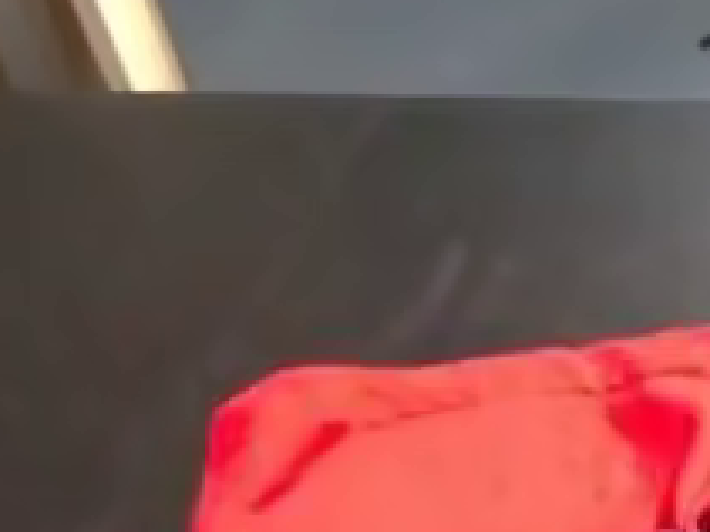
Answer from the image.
What's the z-distance of the point at [186, 429] from the camera? Round it.
Answer: About 28 cm.
Do you think the point at [213, 102] or the point at [183, 351] is closer to the camera?
Answer: The point at [183, 351].
Checking: how far is the point at [203, 65] from my camera right now? Round it.
Answer: About 257 cm.
Depth of the point at [526, 331] from the viewer? Round it.
Answer: About 29 cm.
